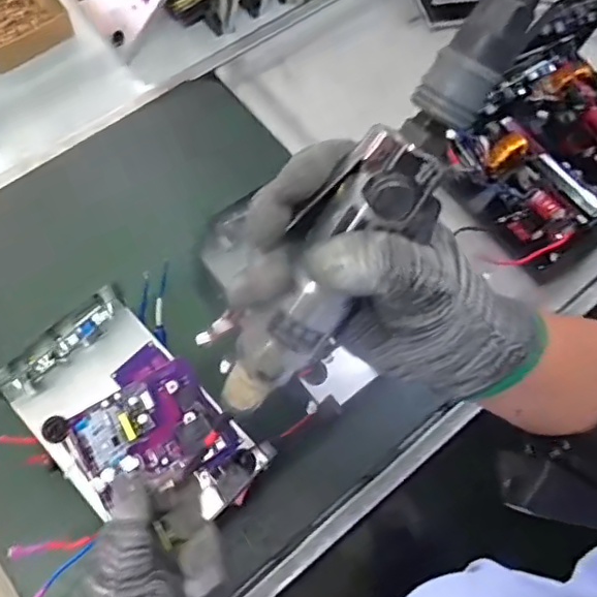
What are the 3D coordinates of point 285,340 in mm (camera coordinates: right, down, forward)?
(-9, 20, 305)

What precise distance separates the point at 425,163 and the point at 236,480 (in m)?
0.36

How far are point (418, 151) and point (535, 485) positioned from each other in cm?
20.2

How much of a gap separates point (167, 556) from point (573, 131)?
30.76 inches

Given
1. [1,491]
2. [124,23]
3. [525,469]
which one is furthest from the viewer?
[124,23]

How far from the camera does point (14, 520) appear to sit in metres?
0.65

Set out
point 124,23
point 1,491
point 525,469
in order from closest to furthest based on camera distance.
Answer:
point 525,469 → point 1,491 → point 124,23

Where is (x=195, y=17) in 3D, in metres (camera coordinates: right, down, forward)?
(-0.171, -0.463, 0.930)

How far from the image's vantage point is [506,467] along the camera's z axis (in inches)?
14.48

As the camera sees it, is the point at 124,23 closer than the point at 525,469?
No

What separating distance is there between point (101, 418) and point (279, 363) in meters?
0.31

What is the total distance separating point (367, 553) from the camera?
1.38 m

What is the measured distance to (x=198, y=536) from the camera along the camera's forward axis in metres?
0.42

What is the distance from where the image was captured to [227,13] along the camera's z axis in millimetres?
900

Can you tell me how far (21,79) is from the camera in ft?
2.90

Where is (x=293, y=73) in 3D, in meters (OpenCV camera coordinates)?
(-0.012, -0.359, 0.926)

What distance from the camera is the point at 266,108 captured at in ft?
2.96

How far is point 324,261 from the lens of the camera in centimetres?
26.9

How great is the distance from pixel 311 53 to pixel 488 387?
2.475 ft

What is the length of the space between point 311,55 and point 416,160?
750 mm

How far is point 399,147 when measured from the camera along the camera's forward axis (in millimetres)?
266

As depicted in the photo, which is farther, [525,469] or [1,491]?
[1,491]
